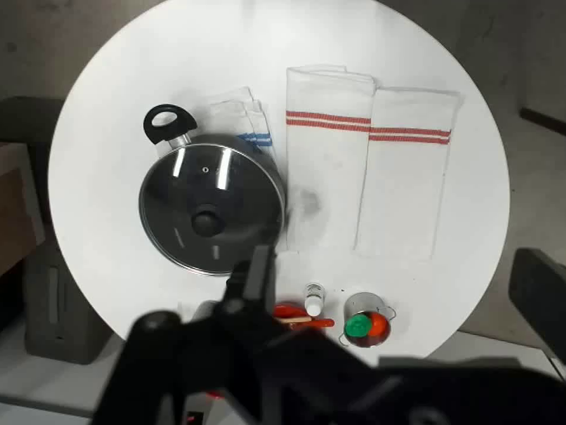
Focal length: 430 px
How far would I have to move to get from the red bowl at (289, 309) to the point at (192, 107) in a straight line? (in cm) About 44.4 cm apart.
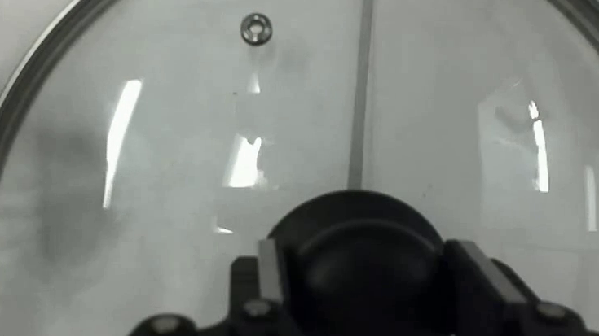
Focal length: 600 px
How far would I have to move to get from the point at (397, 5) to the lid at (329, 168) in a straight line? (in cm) About 5.7 cm apart.
